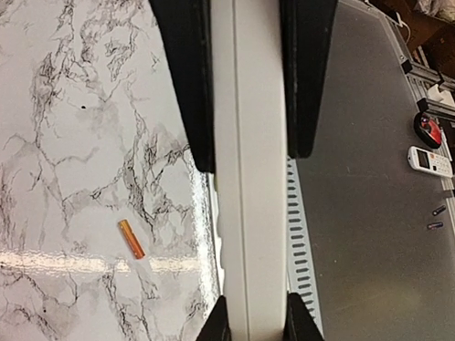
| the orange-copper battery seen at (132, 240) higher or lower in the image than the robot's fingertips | higher |
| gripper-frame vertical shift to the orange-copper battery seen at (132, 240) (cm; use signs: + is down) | 11.9 |
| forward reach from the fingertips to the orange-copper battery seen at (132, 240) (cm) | 16.2 |
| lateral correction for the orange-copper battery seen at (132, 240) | left |
